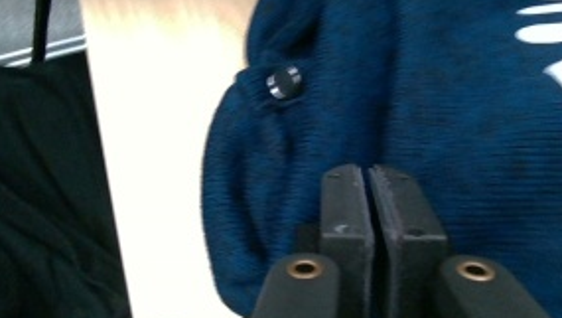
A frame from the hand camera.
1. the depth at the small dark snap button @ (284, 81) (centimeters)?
Maybe 16.9 cm.
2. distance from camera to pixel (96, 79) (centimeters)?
21.7 cm, roughly.
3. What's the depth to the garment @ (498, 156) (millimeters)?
Estimated at 128 mm.
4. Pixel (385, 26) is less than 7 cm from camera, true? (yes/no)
No
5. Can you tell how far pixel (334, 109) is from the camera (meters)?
Looks like 0.152 m.
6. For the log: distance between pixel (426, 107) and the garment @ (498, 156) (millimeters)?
Roughly 30 mm in a straight line.
